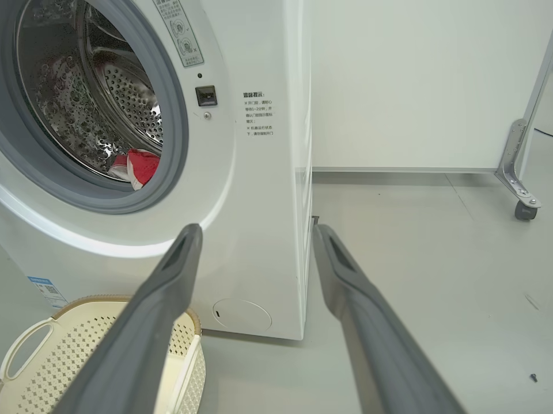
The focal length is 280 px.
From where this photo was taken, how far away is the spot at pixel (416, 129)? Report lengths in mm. Estimated at 833 millimeters.
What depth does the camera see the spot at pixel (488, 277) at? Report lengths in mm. Approximately 648 millimeters.
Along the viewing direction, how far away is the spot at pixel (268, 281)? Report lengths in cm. Approximately 42 centimeters.
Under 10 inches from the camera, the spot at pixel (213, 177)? no
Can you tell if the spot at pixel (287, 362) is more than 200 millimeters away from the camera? yes
